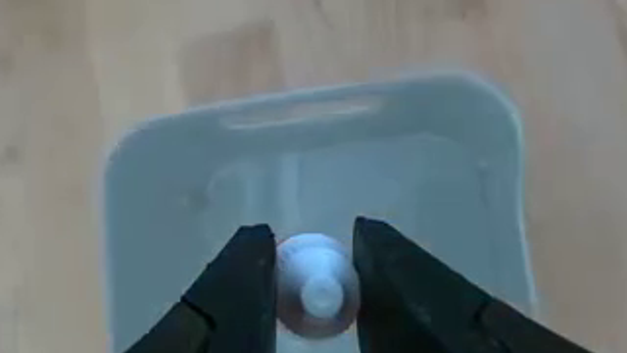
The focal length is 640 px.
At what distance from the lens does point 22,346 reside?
30.1 centimetres

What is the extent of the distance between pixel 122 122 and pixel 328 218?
11.0 cm

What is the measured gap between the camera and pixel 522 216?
26.1 centimetres

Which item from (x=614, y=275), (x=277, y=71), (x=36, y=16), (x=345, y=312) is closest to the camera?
(x=345, y=312)

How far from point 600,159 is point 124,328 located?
19.0cm

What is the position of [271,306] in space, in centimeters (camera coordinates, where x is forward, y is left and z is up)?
(7.6, 0.5, -1.5)

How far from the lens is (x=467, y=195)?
0.27 m

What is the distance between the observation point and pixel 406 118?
271mm

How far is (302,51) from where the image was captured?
0.28m

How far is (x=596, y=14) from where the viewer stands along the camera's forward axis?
263 mm

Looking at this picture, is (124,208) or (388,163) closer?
(124,208)

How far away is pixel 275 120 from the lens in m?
0.28

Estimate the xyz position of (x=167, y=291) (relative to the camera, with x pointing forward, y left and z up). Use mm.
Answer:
(233, 54, -42)

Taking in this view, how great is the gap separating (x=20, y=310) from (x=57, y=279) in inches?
1.01

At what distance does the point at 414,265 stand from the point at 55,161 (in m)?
0.26

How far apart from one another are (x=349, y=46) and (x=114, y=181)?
12.4cm

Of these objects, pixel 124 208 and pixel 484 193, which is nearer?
pixel 124 208

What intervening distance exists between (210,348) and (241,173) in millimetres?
219

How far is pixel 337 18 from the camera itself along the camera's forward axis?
283 millimetres

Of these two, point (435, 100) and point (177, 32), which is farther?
point (177, 32)

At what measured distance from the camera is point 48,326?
0.30 metres

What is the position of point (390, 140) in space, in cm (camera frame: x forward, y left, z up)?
(27.2, -3.2, 1.6)

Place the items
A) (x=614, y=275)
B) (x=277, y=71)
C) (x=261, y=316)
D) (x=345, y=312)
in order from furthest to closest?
1. (x=277, y=71)
2. (x=614, y=275)
3. (x=345, y=312)
4. (x=261, y=316)
